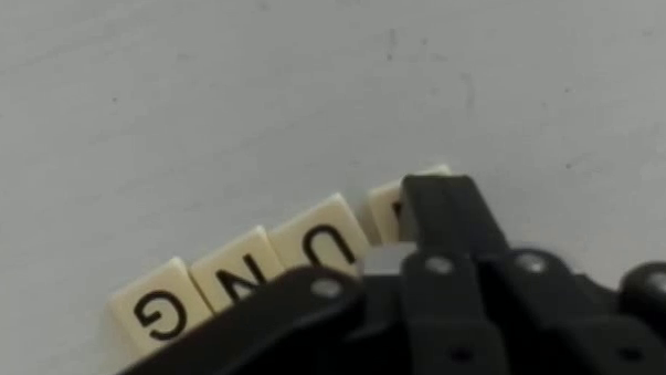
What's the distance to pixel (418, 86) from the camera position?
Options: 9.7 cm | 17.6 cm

17.6 cm

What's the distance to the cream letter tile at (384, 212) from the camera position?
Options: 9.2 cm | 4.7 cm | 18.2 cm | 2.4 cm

18.2 cm

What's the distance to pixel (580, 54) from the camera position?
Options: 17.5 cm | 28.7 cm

17.5 cm

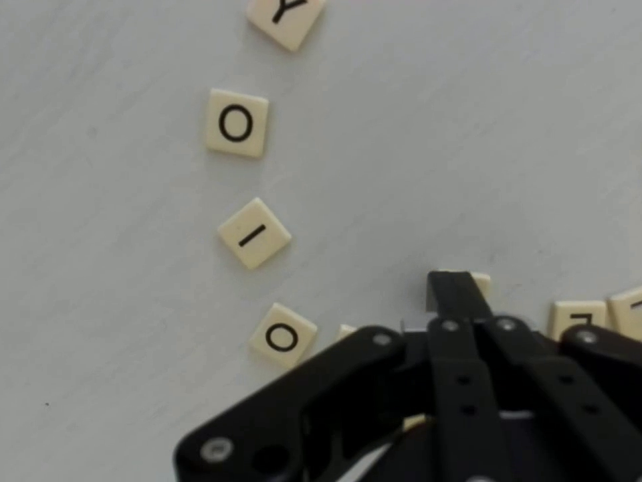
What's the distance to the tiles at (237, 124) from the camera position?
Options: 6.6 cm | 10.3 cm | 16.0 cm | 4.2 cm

16.0 cm

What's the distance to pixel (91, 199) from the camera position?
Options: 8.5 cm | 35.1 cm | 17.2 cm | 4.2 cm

17.2 cm

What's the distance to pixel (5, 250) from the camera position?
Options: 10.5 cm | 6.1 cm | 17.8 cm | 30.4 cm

17.8 cm

